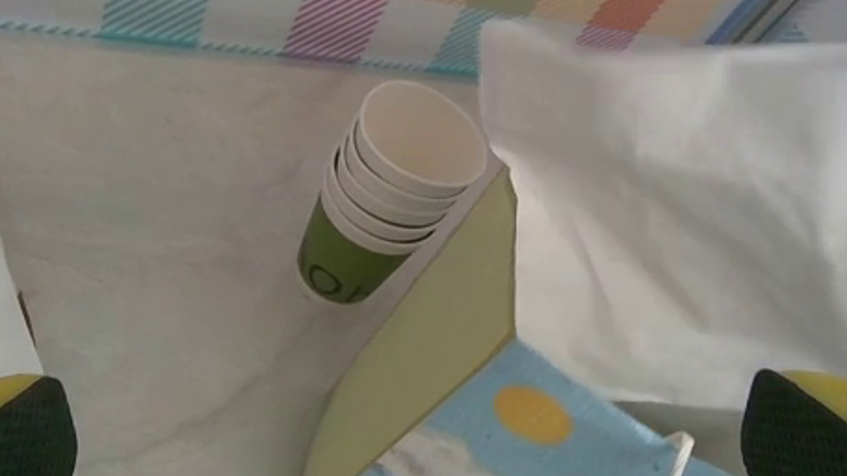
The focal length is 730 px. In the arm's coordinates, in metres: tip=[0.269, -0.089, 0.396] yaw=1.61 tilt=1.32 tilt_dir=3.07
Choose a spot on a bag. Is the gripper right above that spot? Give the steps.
Bag: pixel (431, 341)
Spot straight below the gripper: below the picture
Offset right in the picture ≈ 0.088 m
Offset up in the picture ≈ 0.130 m
Picture right, in the arm's axes = (cos(yaw), sin(yaw)) = (cos(1.61), sin(1.61)) = (-0.039, 0.999)
Picture up, in the arm's axes = (-sin(yaw), cos(yaw)) = (-0.999, -0.039)
Move = offset right × picture right + offset up × picture up = 0.088 × (-0.039, 0.999) + 0.130 × (-0.999, -0.039) = (-0.133, 0.083) m
Target = tip + move = (0.269, -0.089) + (-0.133, 0.083) = (0.136, -0.006) m
Distance to move = √((-0.133)² + 0.083²) = 0.157 m
Lined up (within 0.02 m)? 0.157 ≥ 0.02, so no
